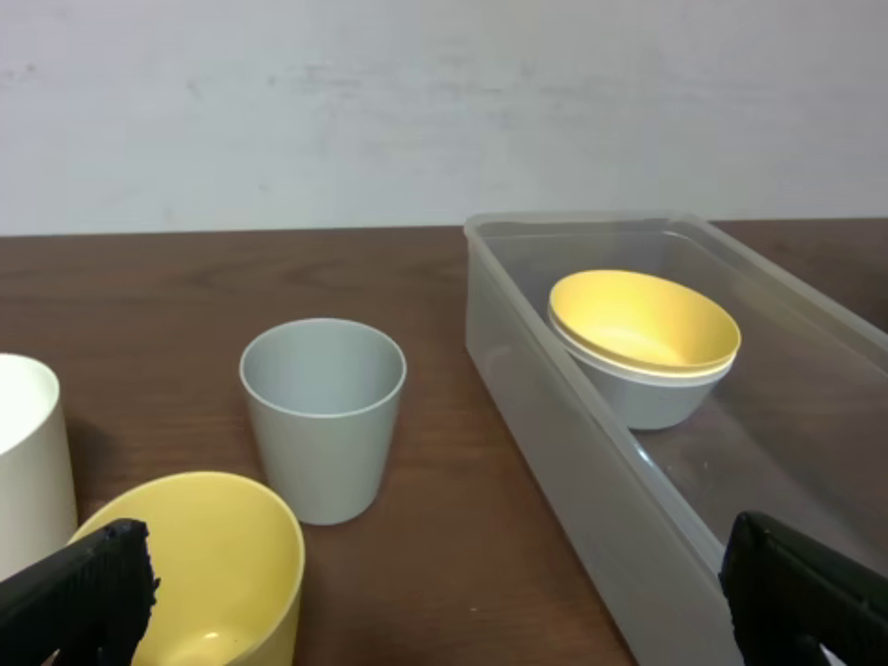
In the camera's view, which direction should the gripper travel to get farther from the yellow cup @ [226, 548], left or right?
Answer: right
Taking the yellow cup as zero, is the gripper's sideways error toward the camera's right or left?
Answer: right
